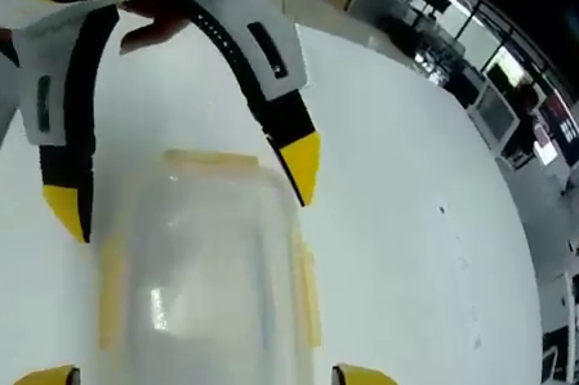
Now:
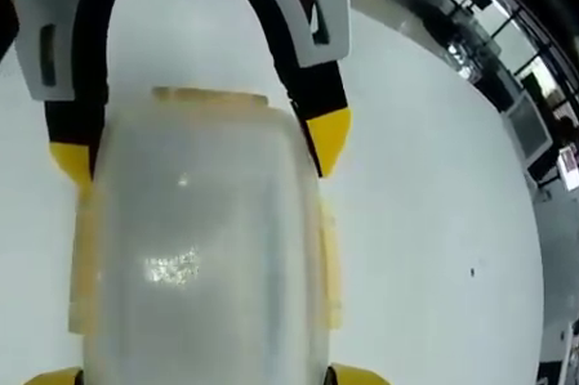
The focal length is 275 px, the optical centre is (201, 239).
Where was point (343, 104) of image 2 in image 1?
moved
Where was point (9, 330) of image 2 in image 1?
[66, 255]
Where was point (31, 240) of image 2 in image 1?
hidden
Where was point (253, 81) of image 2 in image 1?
hidden
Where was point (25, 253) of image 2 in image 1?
hidden
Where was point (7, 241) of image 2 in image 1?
hidden
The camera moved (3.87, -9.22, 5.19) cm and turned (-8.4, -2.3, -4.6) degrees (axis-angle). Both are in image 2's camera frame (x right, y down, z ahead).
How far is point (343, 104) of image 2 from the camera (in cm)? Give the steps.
Match in image 1: it moved, so can't triangulate
Depth by eye ≈ 9.5 cm
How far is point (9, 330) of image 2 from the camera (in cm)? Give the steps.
Match in image 1: (66, 255)
Lens distortion: too large to triangulate
Depth by eye ≈ 15.7 cm
